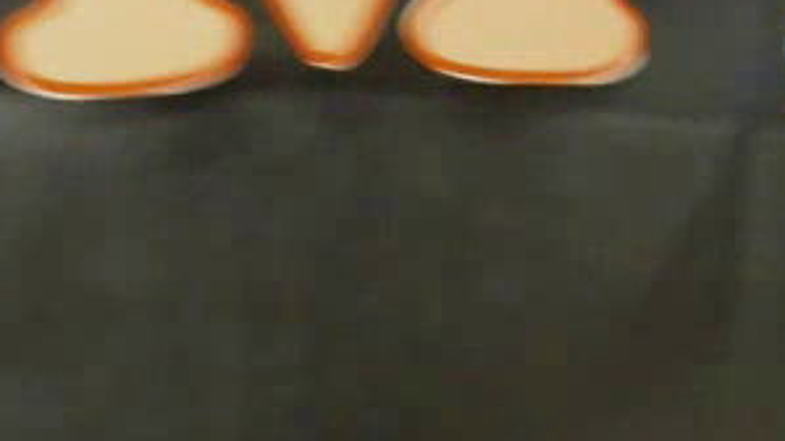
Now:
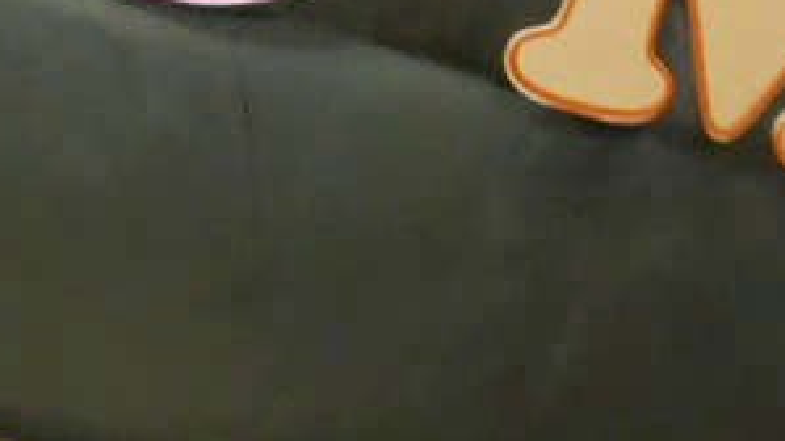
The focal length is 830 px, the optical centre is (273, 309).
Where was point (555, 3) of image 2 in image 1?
out of view
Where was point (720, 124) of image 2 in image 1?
[327, 49]
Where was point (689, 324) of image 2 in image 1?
[383, 305]
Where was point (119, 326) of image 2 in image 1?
out of view
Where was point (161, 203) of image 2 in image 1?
out of view
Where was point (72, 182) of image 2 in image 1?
out of view
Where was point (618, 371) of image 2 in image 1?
[312, 385]
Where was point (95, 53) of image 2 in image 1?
out of view
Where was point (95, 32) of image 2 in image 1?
out of view
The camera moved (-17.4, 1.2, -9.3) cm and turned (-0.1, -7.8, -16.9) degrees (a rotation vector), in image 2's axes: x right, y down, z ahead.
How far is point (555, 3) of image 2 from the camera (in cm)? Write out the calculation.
Match in image 1: out of view, so can't triangulate
Estimated depth ≈ 45.7 cm
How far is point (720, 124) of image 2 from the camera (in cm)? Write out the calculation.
Match in image 1: (327, 49)
Lens distortion: too large to triangulate
Estimated depth ≈ 47.9 cm
